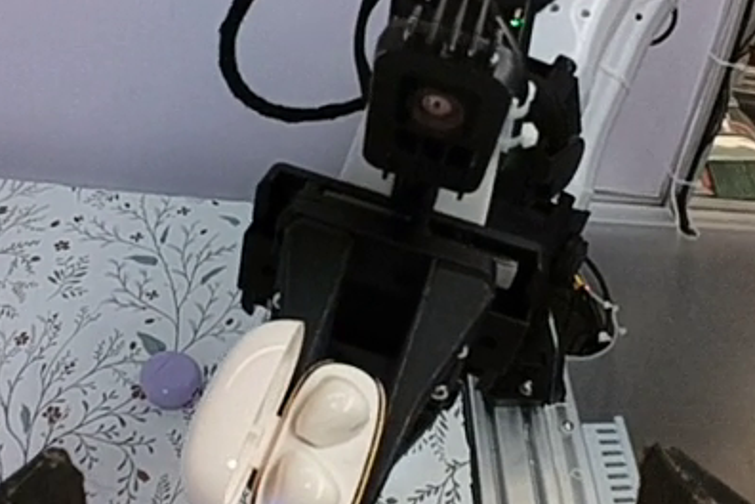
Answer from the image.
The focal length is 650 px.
Which side of the lid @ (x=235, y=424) are the jaws on in the picture, left or right?
Answer: right
Gripper fingertips to the pale earbud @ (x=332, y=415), straight line: more than 8 centimeters?
Answer: no
